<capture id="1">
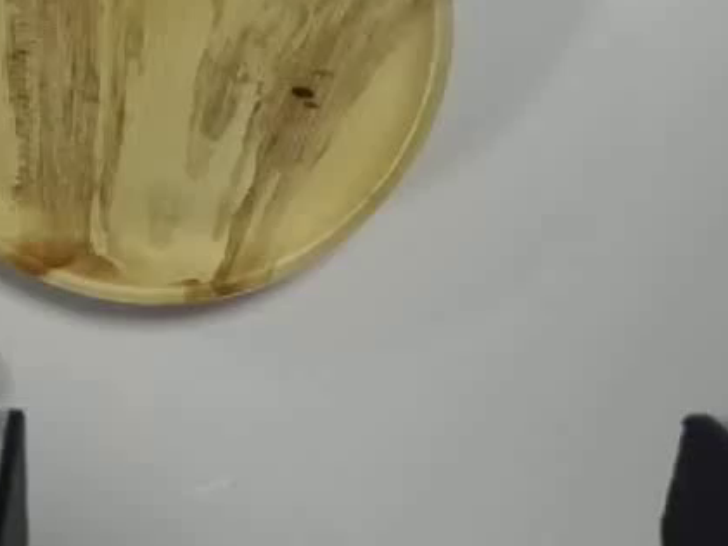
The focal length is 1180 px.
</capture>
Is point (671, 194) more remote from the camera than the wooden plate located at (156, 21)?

yep

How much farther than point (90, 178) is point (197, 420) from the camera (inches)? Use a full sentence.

Depth-wise, point (197, 420) exceeds point (90, 178) by 3.8 inches.

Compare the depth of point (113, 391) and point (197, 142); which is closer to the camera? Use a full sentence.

Of the two, point (113, 391) and point (197, 142), the one nearest the camera is point (197, 142).

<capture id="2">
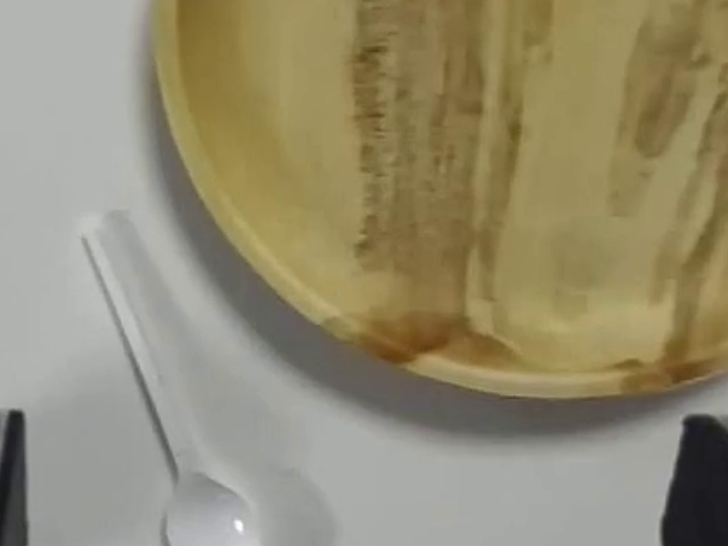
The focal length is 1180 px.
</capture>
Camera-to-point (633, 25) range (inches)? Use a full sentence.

The depth of point (633, 25) is 16.2 inches.

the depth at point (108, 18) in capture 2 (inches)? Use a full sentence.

Point (108, 18) in capture 2 is at a depth of 16.7 inches.

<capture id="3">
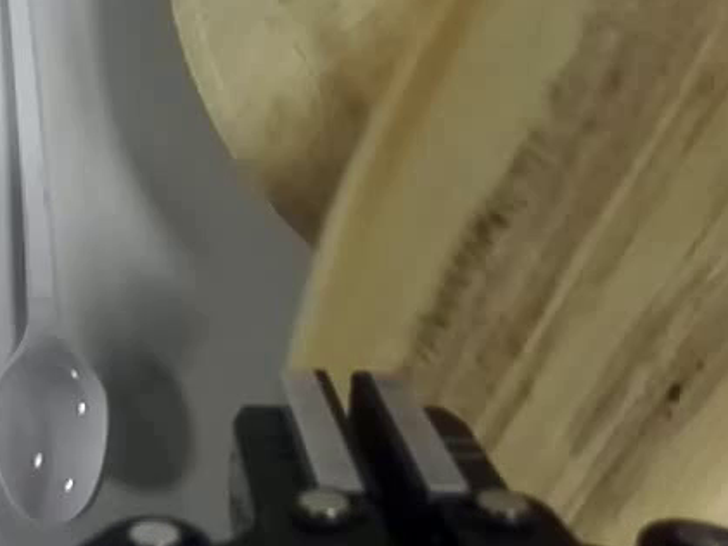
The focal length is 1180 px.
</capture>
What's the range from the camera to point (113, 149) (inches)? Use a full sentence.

The distance between the lens and point (113, 149) is 13.8 inches.

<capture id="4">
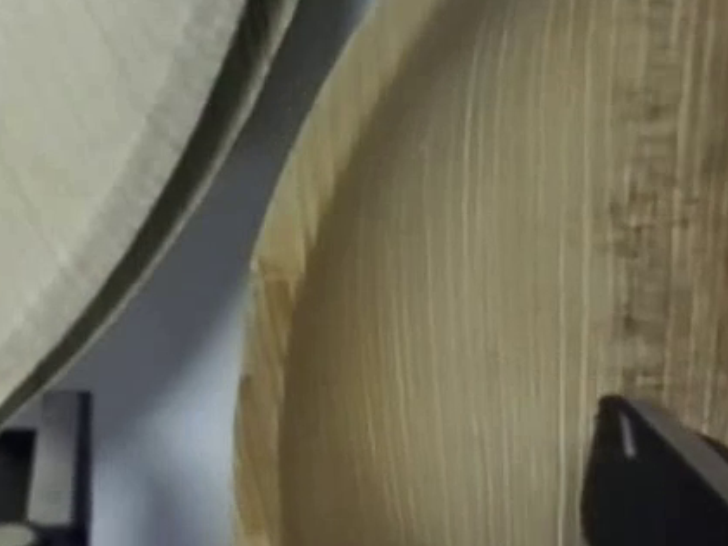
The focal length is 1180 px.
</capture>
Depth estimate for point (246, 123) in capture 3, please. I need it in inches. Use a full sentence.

The scene depth at point (246, 123) in capture 3 is 12.1 inches.

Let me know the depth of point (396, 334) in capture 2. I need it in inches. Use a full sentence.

The depth of point (396, 334) in capture 2 is 16.9 inches.

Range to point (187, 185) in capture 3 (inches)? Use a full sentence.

The camera is separated from point (187, 185) in capture 3 by 14.0 inches.

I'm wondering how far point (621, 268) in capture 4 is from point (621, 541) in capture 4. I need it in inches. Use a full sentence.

The distance from point (621, 541) in capture 4 to point (621, 268) in capture 4 is 1.6 inches.

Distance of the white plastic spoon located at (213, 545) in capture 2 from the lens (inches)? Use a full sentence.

The white plastic spoon located at (213, 545) in capture 2 sits 18.6 inches from the camera.

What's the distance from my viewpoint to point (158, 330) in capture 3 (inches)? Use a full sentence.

The estimated depth of point (158, 330) in capture 3 from the camera is 14.3 inches.

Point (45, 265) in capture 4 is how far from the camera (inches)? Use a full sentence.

As far as I can tell, point (45, 265) in capture 4 is 5.7 inches from the camera.

